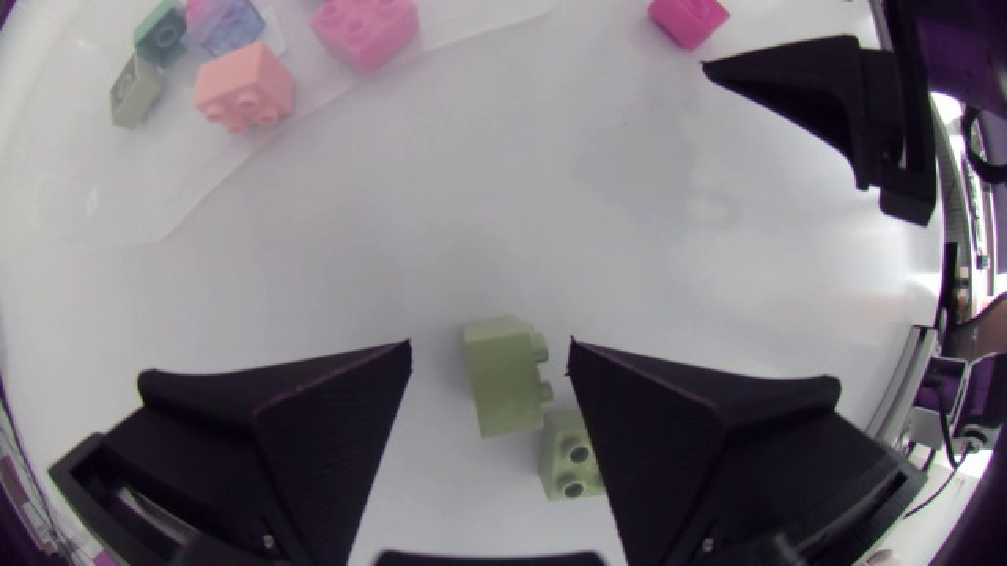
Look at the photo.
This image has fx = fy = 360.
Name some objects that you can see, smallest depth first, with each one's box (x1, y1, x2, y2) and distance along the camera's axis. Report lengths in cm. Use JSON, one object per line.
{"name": "pink toy block", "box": [195, 41, 293, 134], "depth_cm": 9.3}
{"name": "green toy block", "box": [464, 316, 552, 437], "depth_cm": 9.7}
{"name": "pink toy block", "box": [310, 0, 419, 74], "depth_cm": 10.7}
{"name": "green toy block", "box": [540, 410, 606, 500], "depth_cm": 10.9}
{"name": "pink toy block", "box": [648, 0, 730, 50], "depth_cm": 12.0}

